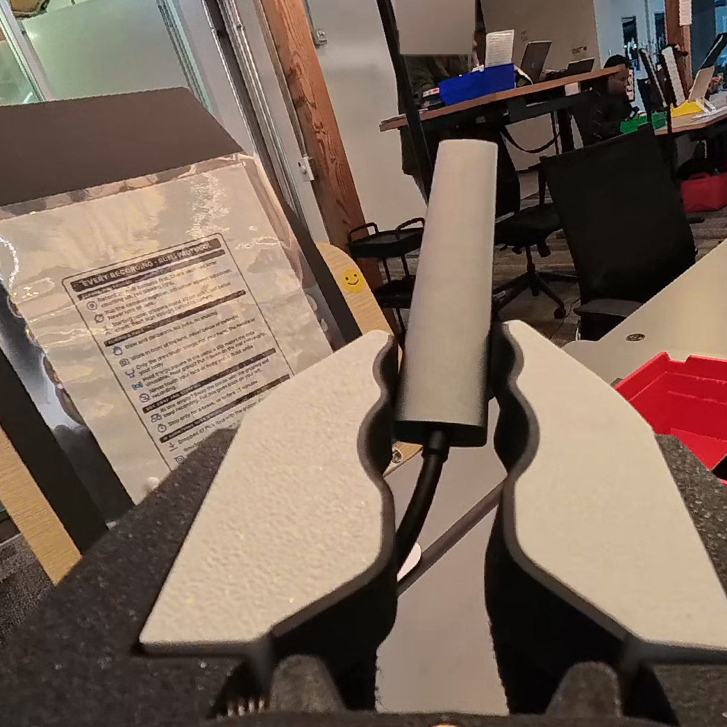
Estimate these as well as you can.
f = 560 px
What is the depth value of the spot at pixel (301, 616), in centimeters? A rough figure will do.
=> 7
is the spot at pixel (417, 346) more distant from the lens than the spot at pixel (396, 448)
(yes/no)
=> no
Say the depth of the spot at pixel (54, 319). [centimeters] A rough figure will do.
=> 45
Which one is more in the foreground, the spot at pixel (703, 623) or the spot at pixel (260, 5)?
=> spot at pixel (703, 623)
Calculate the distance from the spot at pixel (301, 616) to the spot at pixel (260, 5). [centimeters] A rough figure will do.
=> 341
